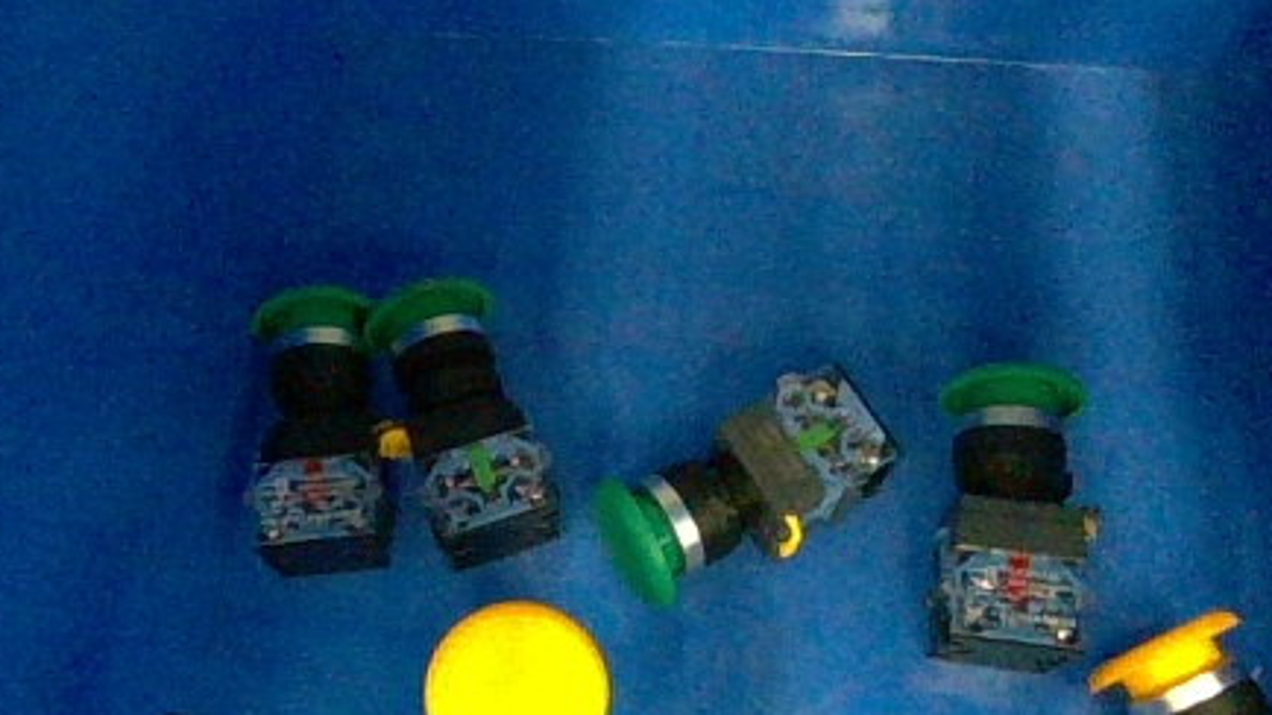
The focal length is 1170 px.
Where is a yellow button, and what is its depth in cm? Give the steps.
Location: (517, 693)
Edge pixels: (426, 693), (608, 693)
Apparent size = 608 − 426 = 182 px
True size ≈ 3.7 cm
Depth = focal length × true size ÷ apparent size = 1170 × 3.7 ÷ 182 = 23.8 cm
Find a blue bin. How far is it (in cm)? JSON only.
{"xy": [1097, 77], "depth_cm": 39.9}
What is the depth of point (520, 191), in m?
0.390
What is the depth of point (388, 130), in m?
0.399
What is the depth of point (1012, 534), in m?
0.295
